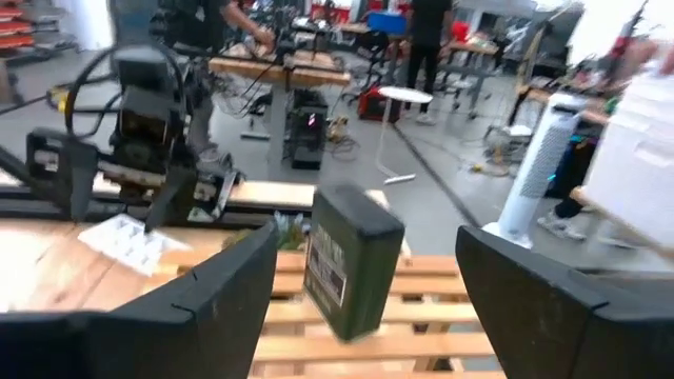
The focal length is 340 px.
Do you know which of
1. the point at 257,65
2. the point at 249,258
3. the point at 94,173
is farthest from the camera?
the point at 257,65

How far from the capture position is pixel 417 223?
88.10 inches

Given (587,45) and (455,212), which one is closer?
(455,212)

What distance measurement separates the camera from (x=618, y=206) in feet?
2.694

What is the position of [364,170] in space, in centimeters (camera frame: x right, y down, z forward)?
(25.1, -14.6, 288.7)

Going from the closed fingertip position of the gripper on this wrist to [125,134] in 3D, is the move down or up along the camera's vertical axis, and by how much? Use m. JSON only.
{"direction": "up", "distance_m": 0.074}

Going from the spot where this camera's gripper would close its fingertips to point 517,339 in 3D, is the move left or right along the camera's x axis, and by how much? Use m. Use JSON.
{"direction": "right", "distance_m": 0.031}

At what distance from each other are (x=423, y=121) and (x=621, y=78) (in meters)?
2.097

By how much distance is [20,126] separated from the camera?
2.596m

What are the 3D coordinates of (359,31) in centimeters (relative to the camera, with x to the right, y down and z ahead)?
(29.6, -188.6, 410.4)

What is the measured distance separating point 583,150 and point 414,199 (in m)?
1.259

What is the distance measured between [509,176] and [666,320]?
349.2cm

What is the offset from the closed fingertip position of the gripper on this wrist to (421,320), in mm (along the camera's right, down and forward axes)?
(48, 71, 119)

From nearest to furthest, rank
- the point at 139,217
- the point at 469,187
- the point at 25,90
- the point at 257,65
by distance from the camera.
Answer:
1. the point at 139,217
2. the point at 257,65
3. the point at 469,187
4. the point at 25,90

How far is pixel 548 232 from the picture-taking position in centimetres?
224.6

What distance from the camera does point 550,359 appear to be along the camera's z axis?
0.218ft

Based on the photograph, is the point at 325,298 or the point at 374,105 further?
the point at 374,105

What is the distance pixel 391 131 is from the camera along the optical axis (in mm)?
3930

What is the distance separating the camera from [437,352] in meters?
0.207

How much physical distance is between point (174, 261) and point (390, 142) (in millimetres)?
3420

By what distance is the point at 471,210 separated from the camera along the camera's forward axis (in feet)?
8.162

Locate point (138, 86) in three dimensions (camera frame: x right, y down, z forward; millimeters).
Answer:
(-216, -110, 372)

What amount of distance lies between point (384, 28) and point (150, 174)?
4202 millimetres

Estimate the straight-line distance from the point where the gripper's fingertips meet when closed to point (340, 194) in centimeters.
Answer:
9.3

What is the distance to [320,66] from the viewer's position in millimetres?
2098

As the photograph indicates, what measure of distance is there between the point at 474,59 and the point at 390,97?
2560mm

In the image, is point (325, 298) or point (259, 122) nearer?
point (325, 298)
